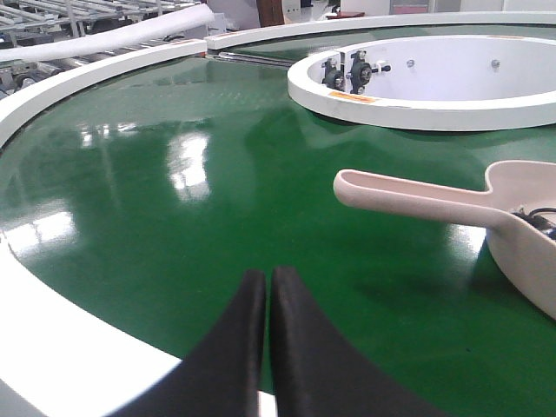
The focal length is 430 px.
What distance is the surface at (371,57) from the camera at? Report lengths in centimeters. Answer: 107.7 cm
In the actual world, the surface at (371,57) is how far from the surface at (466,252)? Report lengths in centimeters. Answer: 81.8 cm
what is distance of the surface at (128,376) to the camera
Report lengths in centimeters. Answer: 23.3 cm
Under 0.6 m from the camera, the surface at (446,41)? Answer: nope
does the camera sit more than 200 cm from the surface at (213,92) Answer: nope
